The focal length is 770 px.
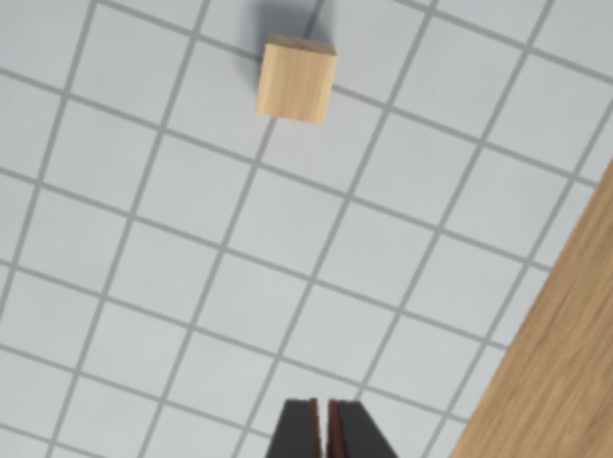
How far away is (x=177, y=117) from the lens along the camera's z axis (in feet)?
1.287

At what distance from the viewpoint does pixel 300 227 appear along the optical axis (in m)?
0.419

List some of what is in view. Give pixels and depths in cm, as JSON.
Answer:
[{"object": "block", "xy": [296, 79], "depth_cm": 35.3}]

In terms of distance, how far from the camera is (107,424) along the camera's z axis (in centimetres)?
46.5

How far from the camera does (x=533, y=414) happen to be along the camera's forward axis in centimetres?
123.0

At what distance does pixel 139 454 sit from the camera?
47.4 cm

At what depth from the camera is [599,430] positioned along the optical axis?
4.082 feet

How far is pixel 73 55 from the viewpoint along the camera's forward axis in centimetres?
37.8

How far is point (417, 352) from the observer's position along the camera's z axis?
45.1 cm
